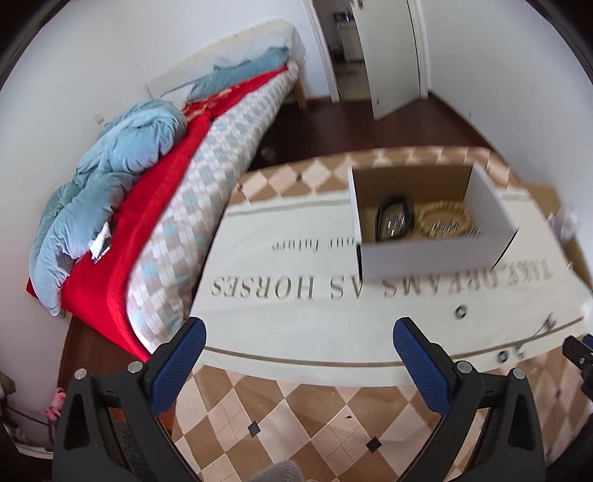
For this photo, is pixel (460, 135) or pixel (220, 387) closer to the camera? Answer in JSON.

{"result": "pixel (220, 387)"}

distance pixel (460, 135) and pixel (422, 424)
[cm] Round it. Answer in JSON.

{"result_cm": 168}

Am I right that pixel (110, 198) is closer to the camera than pixel (244, 340), or not? Answer in JSON.

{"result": false}

Is pixel (422, 424) at less than 30 centimetres from the camera? Answer in JSON.

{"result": true}

depth of pixel (222, 426)
[cm] Round it. Answer in JSON.

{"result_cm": 19}

Camera distance of pixel (201, 89)? [cm] Round it. Answer in JSON.

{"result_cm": 142}

